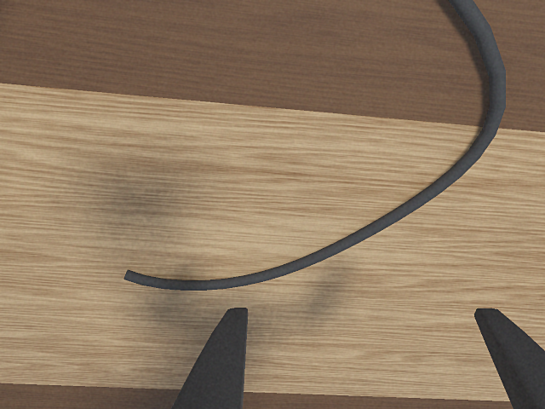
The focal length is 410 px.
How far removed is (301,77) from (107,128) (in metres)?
0.089

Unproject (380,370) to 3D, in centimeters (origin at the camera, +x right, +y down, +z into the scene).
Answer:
(8.5, 13.1, 32.1)

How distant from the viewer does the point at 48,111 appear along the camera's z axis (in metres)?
0.177

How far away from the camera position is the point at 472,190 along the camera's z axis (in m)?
0.208

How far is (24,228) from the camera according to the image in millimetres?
220

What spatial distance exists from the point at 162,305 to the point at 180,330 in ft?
0.095

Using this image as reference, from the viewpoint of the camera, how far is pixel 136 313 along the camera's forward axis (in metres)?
0.270

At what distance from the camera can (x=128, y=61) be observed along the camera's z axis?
6.46 inches

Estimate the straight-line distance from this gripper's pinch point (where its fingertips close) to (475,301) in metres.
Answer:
0.174

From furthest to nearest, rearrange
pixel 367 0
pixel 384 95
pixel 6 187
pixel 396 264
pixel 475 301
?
pixel 475 301 > pixel 396 264 > pixel 6 187 > pixel 384 95 > pixel 367 0

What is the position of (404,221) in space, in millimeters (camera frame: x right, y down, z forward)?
(71, 9, 221)

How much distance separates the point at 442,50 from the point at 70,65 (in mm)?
150

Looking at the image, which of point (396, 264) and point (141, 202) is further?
point (396, 264)

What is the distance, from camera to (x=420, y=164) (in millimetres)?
197

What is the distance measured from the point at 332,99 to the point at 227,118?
0.046 metres

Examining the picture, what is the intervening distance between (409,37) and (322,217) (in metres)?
0.097

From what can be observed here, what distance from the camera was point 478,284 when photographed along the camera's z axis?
0.838 feet

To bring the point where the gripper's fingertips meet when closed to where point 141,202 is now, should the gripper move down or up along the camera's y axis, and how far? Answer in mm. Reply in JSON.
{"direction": "up", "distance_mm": 35}

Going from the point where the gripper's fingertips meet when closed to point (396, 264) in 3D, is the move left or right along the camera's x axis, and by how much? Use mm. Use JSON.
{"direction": "right", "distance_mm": 45}

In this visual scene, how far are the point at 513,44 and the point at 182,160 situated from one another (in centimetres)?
14.8

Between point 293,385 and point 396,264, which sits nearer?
point 396,264

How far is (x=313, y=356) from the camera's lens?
307 millimetres

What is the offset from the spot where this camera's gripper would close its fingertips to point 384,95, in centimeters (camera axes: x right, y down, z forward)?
(2.0, -8.1, 4.4)

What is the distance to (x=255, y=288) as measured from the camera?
25.5cm

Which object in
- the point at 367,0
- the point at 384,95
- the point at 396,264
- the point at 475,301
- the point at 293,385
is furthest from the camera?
the point at 293,385

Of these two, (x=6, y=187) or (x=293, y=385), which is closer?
(x=6, y=187)

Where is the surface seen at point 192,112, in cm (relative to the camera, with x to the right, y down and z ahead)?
(-3.5, -4.0, 17.8)
